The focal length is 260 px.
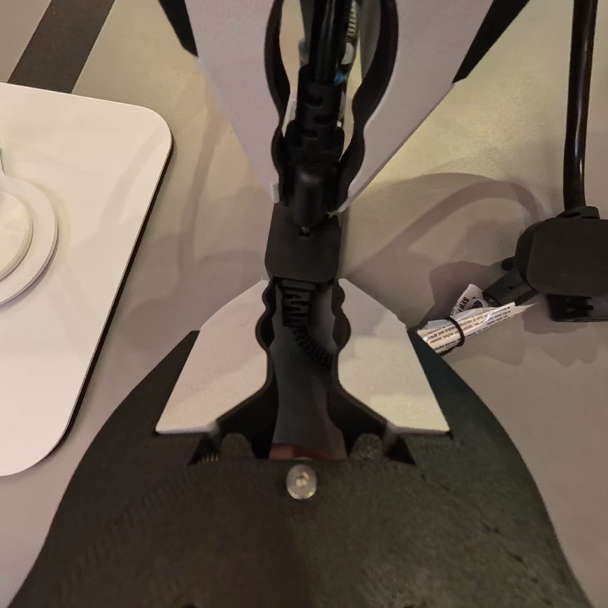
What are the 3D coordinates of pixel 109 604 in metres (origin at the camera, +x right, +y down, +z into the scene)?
(-0.028, 0.043, 0.036)

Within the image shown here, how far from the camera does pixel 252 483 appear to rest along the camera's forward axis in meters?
0.05

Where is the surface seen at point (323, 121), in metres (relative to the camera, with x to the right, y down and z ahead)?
(0.007, -0.062, 0.086)

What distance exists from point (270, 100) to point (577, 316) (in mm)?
175

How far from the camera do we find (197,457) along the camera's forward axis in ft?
0.19

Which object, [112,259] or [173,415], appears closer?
[173,415]

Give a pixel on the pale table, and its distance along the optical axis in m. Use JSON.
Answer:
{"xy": [204, 138], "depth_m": 0.173}

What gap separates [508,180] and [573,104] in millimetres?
42

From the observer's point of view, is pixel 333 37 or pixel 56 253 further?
pixel 56 253

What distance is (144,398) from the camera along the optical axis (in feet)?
0.23

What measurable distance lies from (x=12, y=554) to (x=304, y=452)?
14.6 cm

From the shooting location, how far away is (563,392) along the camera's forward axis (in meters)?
0.14

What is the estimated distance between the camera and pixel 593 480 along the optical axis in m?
0.13

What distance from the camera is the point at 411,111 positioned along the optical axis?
0.257ft

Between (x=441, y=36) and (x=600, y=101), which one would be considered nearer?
(x=441, y=36)

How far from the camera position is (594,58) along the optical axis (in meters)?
0.19

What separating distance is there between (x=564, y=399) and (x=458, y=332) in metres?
0.08

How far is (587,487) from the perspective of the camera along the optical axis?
0.13 m
